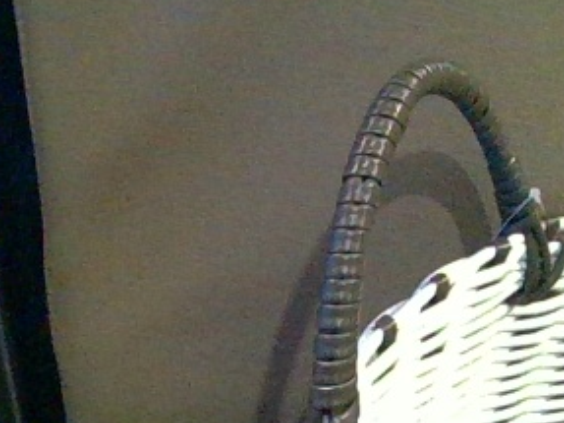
How far would I have to move to get from the surface at (246, 233) to the surface at (89, 119) in a straight line?
[a] 82 mm [b] 280 mm [c] 186 mm [d] 123 mm
Answer: a
How far back from the lens is the surface at (280, 193)?
[a] 326 mm [b] 172 mm [c] 618 mm
Answer: a
How far away does the surface at (152, 402) sit from the point where this was shot?
[a] 231 mm [b] 381 mm
Answer: b
how far away is the surface at (350, 361) from the camera in this shot
[a] 101 mm [b] 202 mm
Answer: b
How far off is the surface at (122, 339) from whoever took this picture?
[a] 361 mm [b] 185 mm
Answer: a
